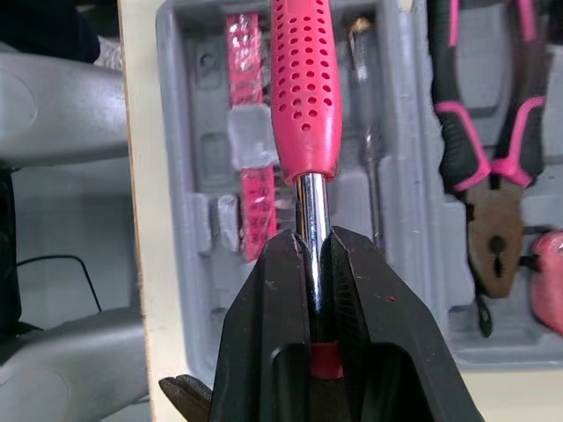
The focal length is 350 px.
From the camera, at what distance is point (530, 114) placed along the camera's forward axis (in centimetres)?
16.7

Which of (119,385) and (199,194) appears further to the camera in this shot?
(119,385)

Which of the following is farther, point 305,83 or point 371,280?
point 305,83

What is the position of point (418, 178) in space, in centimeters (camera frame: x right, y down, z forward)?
(6.7, -1.7, 16.9)

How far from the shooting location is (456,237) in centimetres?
17.2

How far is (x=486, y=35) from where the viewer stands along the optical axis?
0.17 meters

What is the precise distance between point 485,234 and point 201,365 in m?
0.16

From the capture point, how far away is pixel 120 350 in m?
0.33

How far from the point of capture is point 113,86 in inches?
12.90

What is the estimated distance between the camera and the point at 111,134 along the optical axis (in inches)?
12.88

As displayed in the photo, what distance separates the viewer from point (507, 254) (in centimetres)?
17.0

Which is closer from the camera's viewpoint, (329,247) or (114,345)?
(329,247)

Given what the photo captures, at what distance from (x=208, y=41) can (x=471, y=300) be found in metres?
0.19

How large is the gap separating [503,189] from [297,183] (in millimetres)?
127

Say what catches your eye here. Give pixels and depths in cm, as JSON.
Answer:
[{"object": "hammer", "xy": [303, 98], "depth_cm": 10.1}]

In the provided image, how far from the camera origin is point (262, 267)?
0.07 metres

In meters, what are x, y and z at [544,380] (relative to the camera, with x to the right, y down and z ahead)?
(0.140, 0.090, 0.183)

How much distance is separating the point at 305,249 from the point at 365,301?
0.03 meters
